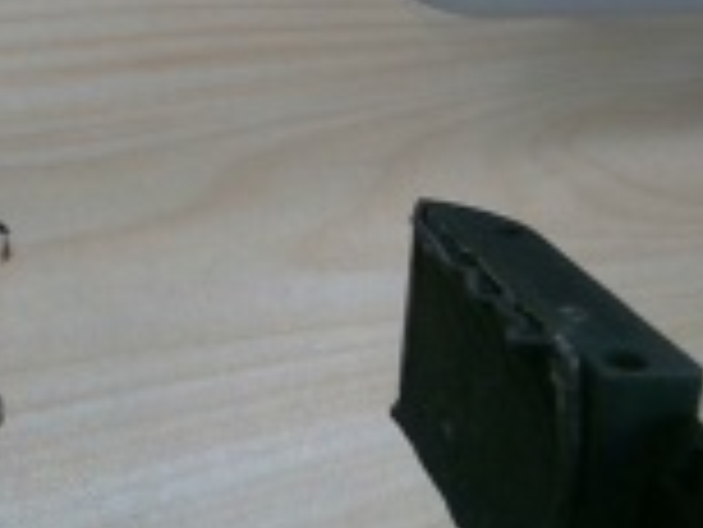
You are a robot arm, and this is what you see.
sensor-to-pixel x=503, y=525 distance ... 3.5 in
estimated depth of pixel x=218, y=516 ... 6.1 in
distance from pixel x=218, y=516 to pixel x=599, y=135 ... 5.8 in
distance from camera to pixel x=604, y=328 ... 3.3 in
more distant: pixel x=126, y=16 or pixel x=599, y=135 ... pixel x=599, y=135
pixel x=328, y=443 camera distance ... 6.7 in
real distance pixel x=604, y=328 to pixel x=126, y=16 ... 6.0 in
